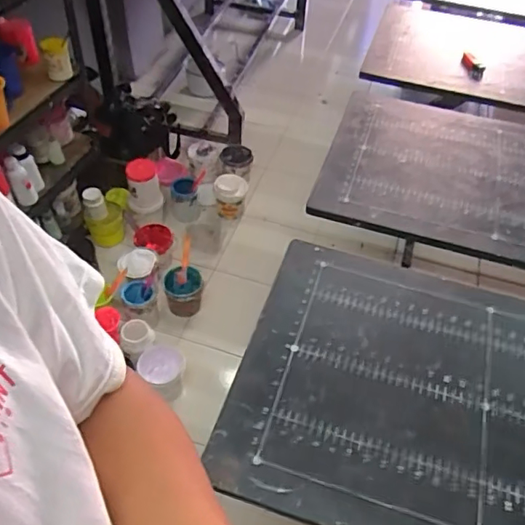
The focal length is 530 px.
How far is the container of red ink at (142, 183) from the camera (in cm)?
188.7
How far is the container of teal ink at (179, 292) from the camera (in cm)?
174.7
